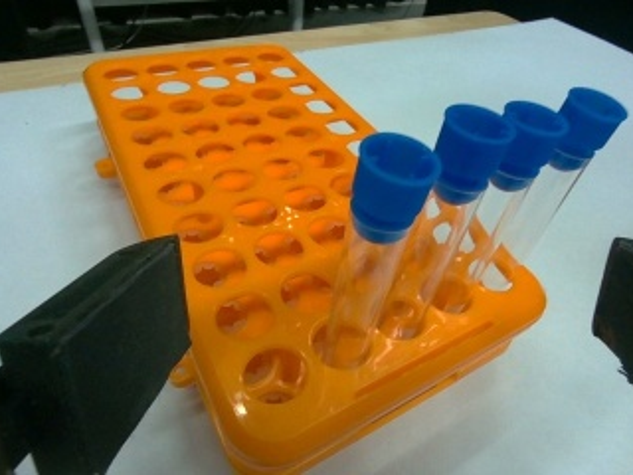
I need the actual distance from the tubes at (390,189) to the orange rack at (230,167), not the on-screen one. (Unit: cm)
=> 12.9 cm
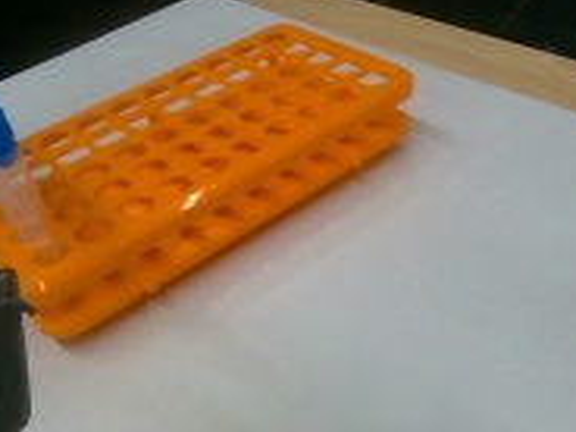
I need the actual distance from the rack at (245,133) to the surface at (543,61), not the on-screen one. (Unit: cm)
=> 27.9 cm
